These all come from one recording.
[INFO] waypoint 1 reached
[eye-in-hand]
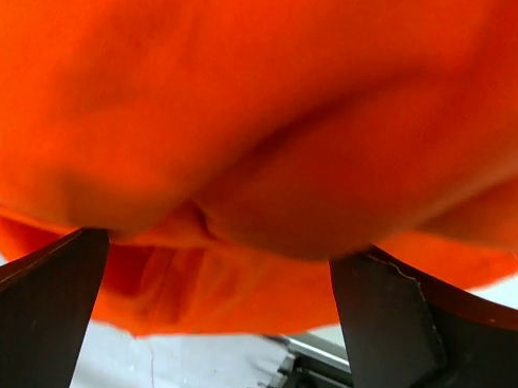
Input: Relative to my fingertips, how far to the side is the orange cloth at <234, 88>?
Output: 0.6 cm to the right
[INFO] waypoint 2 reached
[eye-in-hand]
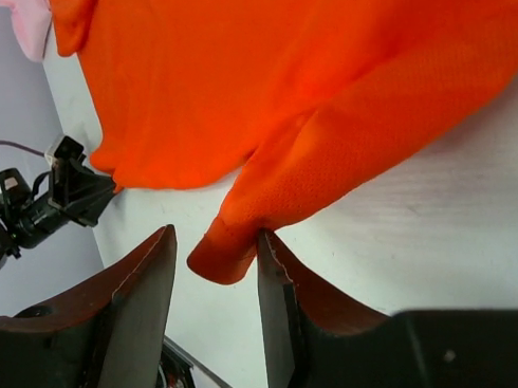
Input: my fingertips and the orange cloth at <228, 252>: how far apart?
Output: approx. 0.9 cm
